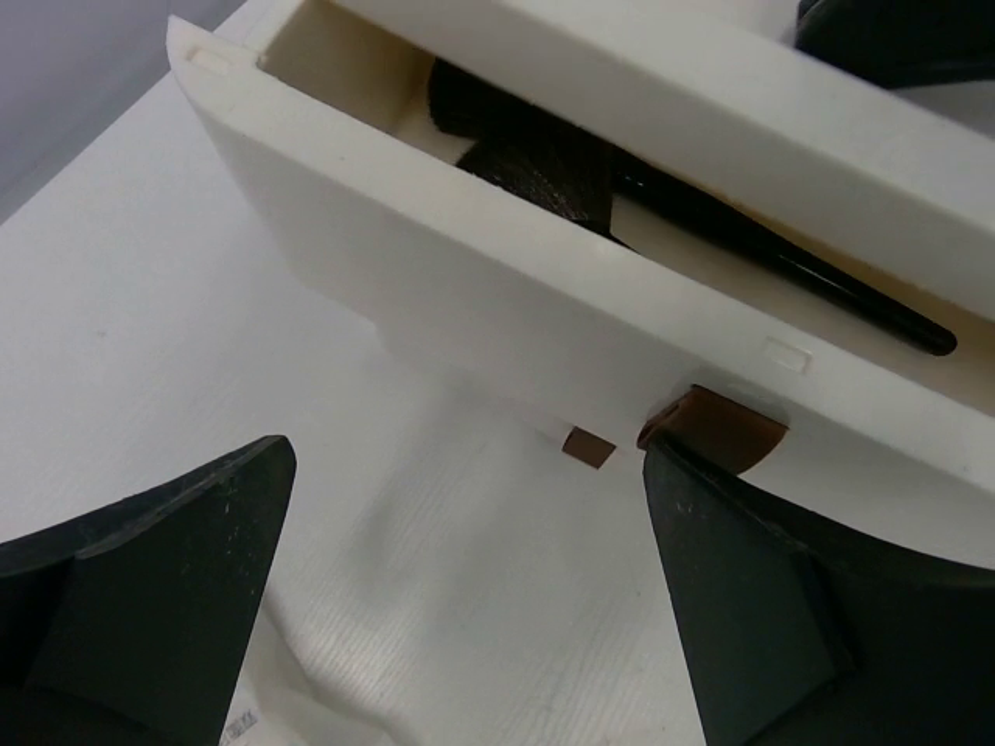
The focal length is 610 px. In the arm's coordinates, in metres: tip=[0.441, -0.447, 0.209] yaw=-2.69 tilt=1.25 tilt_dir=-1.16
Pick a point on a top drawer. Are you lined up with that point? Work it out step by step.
Top drawer: pixel (468, 266)
Where the gripper would land if lowered vertically: (448, 535)
Gap right in the image ≈ -0.003 m
Gap up in the image ≈ 0.023 m
Image right, in the arm's axes = (cos(yaw), sin(yaw)) = (cos(-2.69), sin(-2.69)) = (-0.900, -0.436)
Image up, in the arm's axes = (-sin(yaw), cos(yaw)) = (0.436, -0.900)
Move = gap right · image right + gap up · image up = -0.003 · (-0.900, -0.436) + 0.023 · (0.436, -0.900) = (0.013, -0.019) m
Target = tip + move = (0.441, -0.447) + (0.013, -0.019) = (0.454, -0.466) m
Length of the move = √(0.013² + (-0.019)²) = 0.023 m
Lined up (within 0.02 m)? 0.023 ≥ 0.02, so no
